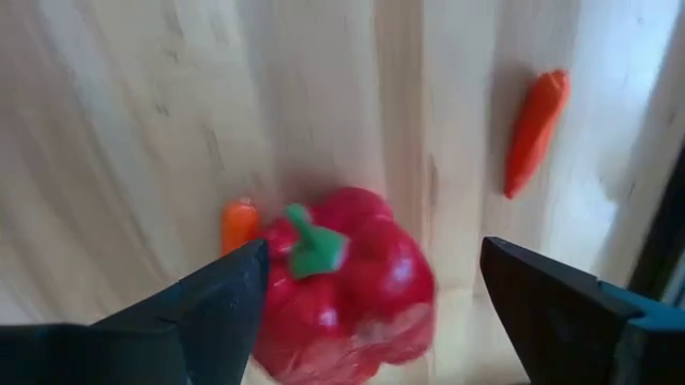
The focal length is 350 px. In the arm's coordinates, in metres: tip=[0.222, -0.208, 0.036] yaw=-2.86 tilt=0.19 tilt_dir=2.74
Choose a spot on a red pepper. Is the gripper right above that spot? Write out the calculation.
Red pepper: at (348, 322)
Spot straight below the gripper: (383, 252)
Gap right in the image ≈ -0.013 m
Gap up in the image ≈ -0.014 m
Image right, in the arm's axes = (cos(yaw), sin(yaw)) = (cos(-2.86), sin(-2.86)) = (-0.961, -0.278)
Image up, in the arm's axes = (-sin(yaw), cos(yaw)) = (0.278, -0.961)
Move = gap right × image right + gap up × image up = -0.013 × (-0.961, -0.278) + (-0.014) × (0.278, -0.961) = (0.009, 0.017) m
Target = tip + move = (0.222, -0.208) + (0.009, 0.017) = (0.231, -0.191) m
Distance to move = √(0.009² + 0.017²) = 0.019 m
Lined up (within 0.02 m)? 0.019 < 0.02, so yes
